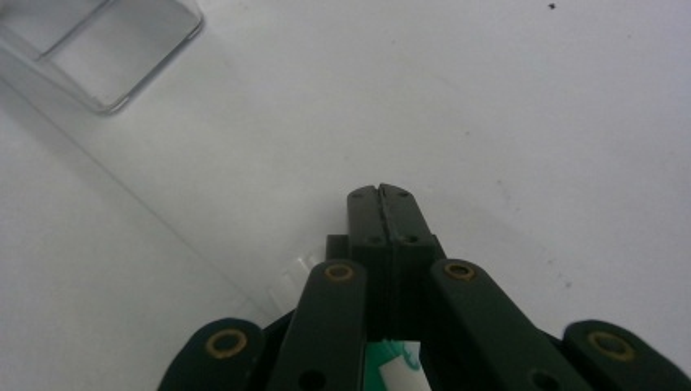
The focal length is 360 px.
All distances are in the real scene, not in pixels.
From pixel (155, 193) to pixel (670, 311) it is 18.3 cm.
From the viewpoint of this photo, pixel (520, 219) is 12.6 cm away.
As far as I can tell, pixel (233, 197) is 12.9 cm from the camera.
